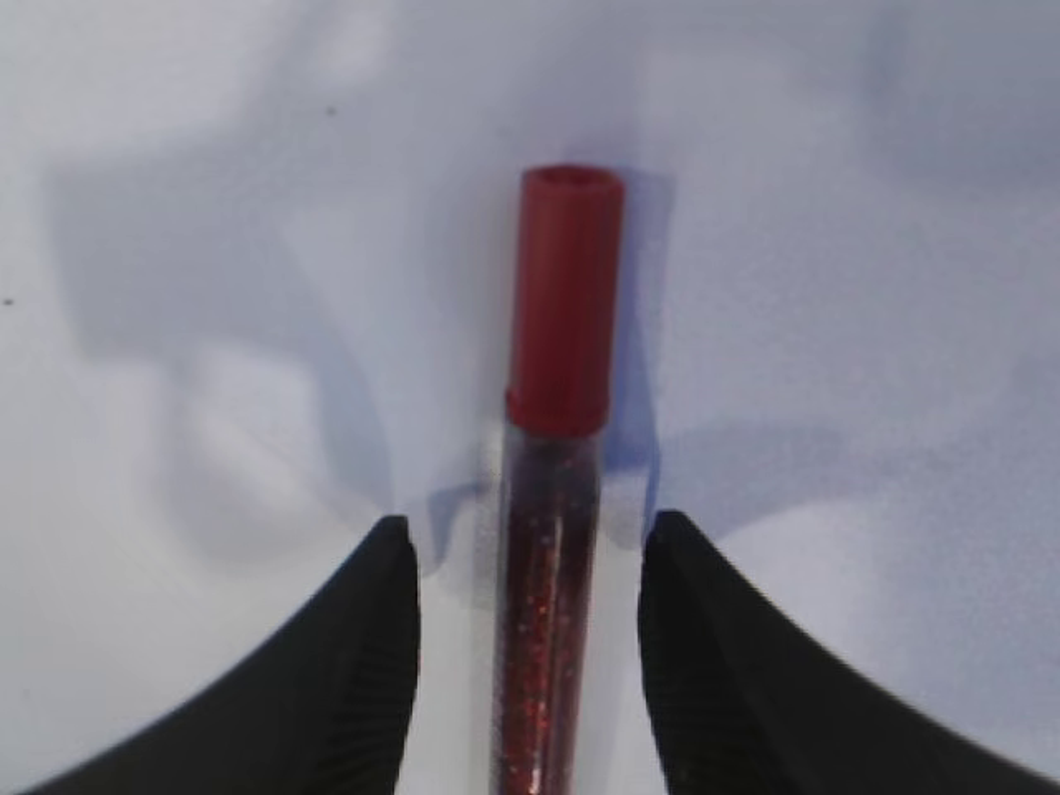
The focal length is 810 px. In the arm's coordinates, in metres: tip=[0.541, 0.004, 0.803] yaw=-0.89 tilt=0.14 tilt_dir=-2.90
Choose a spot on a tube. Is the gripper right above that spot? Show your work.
Tube: pixel (550, 565)
Going straight down, the gripper lands at: (525, 537)
Gap right in the image: about 0.004 m
Gap up in the image: about 0.000 m
Image right, in the arm's axes = (cos(yaw), sin(yaw)) = (cos(-0.89), sin(-0.89)) = (0.629, -0.777)
Image up, in the arm's axes = (-sin(yaw), cos(yaw)) = (0.777, 0.629)
Move = gap right * image right + gap up * image up = 0.004 * (0.629, -0.777) + 0.000 * (0.777, 0.629) = (0.003, -0.003) m
Target = tip + move = (0.541, 0.004) + (0.003, -0.003) = (0.544, 0.001) m
Length of the move = sqrt(0.003^2 + (-0.003)^2) = 0.004 m
Lined up (within 0.02 m)? 0.004 < 0.02, so yes
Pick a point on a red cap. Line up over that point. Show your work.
Red cap: pixel (563, 298)
Going straight down, the gripper lands at: (525, 537)
Gap right in the image: about 0.004 m
Gap up in the image: about 0.040 m
Image right, in the arm's axes = (cos(yaw), sin(yaw)) = (cos(-0.89), sin(-0.89)) = (0.629, -0.777)
Image up, in the arm's axes = (-sin(yaw), cos(yaw)) = (0.777, 0.629)
Move = gap right * image right + gap up * image up = 0.004 * (0.629, -0.777) + 0.040 * (0.777, 0.629) = (0.034, 0.022) m
Target = tip + move = (0.541, 0.004) + (0.034, 0.022) = (0.575, 0.026) m
Length of the move = sqrt(0.034^2 + 0.022^2) = 0.040 m
Lined up before moving (within 0.02 m)? 0.040 >= 0.02, so no
